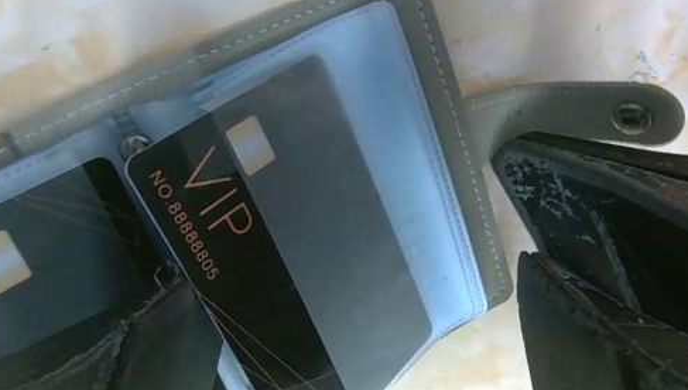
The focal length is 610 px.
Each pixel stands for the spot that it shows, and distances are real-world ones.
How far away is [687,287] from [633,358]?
51 millimetres

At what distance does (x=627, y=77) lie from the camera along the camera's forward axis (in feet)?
0.560

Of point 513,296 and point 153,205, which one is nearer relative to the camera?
point 153,205

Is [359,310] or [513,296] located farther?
[513,296]

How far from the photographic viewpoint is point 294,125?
0.136m

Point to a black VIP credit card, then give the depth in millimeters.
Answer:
(253, 274), 134 millimeters

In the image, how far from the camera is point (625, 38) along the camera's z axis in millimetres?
166

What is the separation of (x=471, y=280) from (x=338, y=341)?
0.044 meters

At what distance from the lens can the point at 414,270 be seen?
0.160m

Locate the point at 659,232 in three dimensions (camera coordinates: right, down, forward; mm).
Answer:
(68, 8, 129)

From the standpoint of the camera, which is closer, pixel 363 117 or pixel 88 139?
pixel 88 139

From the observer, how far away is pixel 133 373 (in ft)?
0.313

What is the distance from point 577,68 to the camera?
164mm

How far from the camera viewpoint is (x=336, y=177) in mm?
144

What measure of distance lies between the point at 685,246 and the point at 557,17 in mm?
68

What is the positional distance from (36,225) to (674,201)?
0.128m

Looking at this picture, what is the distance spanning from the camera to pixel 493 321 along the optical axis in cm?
18.2

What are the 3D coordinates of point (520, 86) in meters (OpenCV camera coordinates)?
(0.046, -0.028, 0.157)

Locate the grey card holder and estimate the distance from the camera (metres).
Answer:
(434, 91), 0.151 metres
